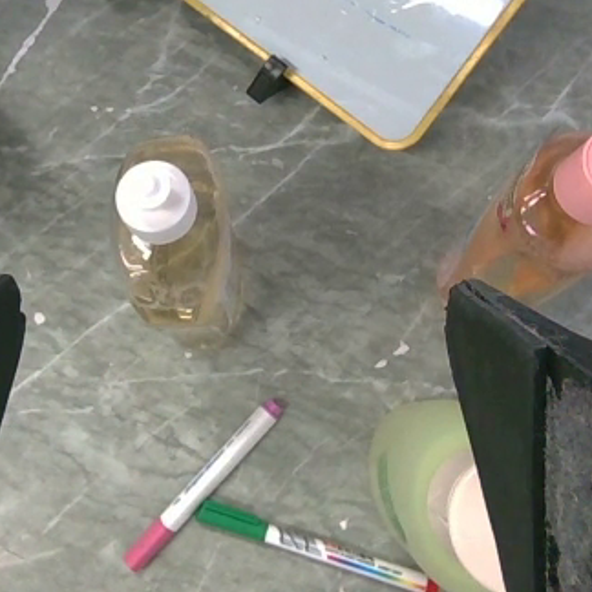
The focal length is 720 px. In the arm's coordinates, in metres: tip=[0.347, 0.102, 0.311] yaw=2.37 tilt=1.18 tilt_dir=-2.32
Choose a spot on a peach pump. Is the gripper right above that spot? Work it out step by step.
Peach pump: pixel (474, 534)
Going straight down, the gripper lands at: (276, 374)
Offset right in the image ≈ 0.072 m
Offset up in the image ≈ -0.064 m
Image right, in the arm's axes = (cos(yaw), sin(yaw)) = (cos(2.37), sin(2.37)) = (-0.717, 0.697)
Image up, in the arm's axes = (-sin(yaw), cos(yaw)) = (-0.697, -0.717)
Move = offset right × image right + offset up × image up = 0.072 × (-0.717, 0.697) + (-0.064) × (-0.697, -0.717) = (-0.007, 0.096) m
Target = tip + move = (0.347, 0.102) + (-0.007, 0.096) = (0.340, 0.198) m
Distance to move = √((-0.007)² + 0.096²) = 0.096 m
Lined up (within 0.02 m)? 0.096 ≥ 0.02, so no
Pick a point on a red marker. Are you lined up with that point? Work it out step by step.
Red marker: pixel (211, 483)
Going straight down, the gripper lands at: (276, 374)
Offset right in the image ≈ -0.038 m
Offset up in the image ≈ -0.062 m
Image right, in the arm's axes = (cos(yaw), sin(yaw)) = (cos(2.37), sin(2.37)) = (-0.717, 0.697)
Image up, in the arm's axes = (-sin(yaw), cos(yaw)) = (-0.697, -0.717)
Move = offset right × image right + offset up × image up = -0.038 × (-0.717, 0.697) + (-0.062) × (-0.697, -0.717) = (0.070, 0.018) m
Target = tip + move = (0.347, 0.102) + (0.070, 0.018) = (0.417, 0.120) m
Distance to move = √(0.070² + 0.018²) = 0.072 m
Lined up (within 0.02 m)? 0.072 ≥ 0.02, so no
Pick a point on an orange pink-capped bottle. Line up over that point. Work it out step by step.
Orange pink-capped bottle: pixel (558, 218)
Going straight down, the gripper lands at: (276, 374)
Offset right in the image ≈ 0.117 m
Offset up in the image ≈ 0.051 m
Image right, in the arm's axes = (cos(yaw), sin(yaw)) = (cos(2.37), sin(2.37)) = (-0.717, 0.697)
Image up, in the arm's axes = (-sin(yaw), cos(yaw)) = (-0.697, -0.717)
Move = offset right × image right + offset up × image up = 0.117 × (-0.717, 0.697) + 0.051 × (-0.697, -0.717) = (-0.119, 0.045) m
Target = tip + move = (0.347, 0.102) + (-0.119, 0.045) = (0.228, 0.147) m
Distance to move = √((-0.119)² + 0.045²) = 0.127 m
Lined up before the move (within 0.02 m)? 0.127 ≥ 0.02, so no
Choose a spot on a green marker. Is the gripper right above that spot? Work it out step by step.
Green marker: pixel (311, 547)
Going straight down, the gripper lands at: (276, 374)
Offset right in the image ≈ 0.020 m
Offset up in the image ≈ -0.095 m
Image right, in the arm's axes = (cos(yaw), sin(yaw)) = (cos(2.37), sin(2.37)) = (-0.717, 0.697)
Image up, in the arm's axes = (-sin(yaw), cos(yaw)) = (-0.697, -0.717)
Move = offset right × image right + offset up × image up = 0.020 × (-0.717, 0.697) + (-0.095) × (-0.697, -0.717) = (0.052, 0.082) m
Target = tip + move = (0.347, 0.102) + (0.052, 0.082) = (0.399, 0.184) m
Distance to move = √(0.052² + 0.082²) = 0.097 m
Lined up (within 0.02 m)? 0.097 ≥ 0.02, so no
